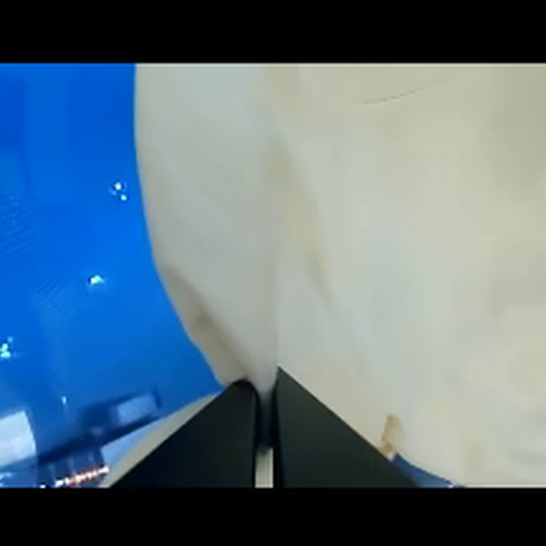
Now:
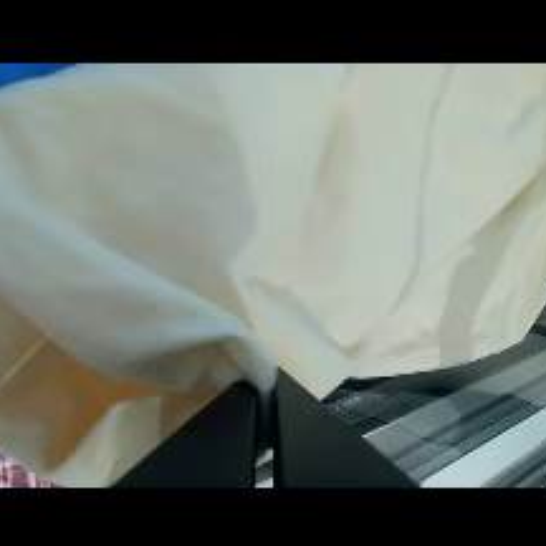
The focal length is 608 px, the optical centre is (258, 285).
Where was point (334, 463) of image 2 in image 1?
on the gripper
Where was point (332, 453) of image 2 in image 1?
on the gripper
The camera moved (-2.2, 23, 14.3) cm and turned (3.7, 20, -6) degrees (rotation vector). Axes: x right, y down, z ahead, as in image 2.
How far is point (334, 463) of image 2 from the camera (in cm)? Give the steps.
Same point in image 1: it moves with the camera, so can't triangulate
Depth by eye: about 12.5 cm
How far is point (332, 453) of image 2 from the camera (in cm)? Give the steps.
Same point in image 1: it moves with the camera, so can't triangulate
Depth by eye: about 12.8 cm
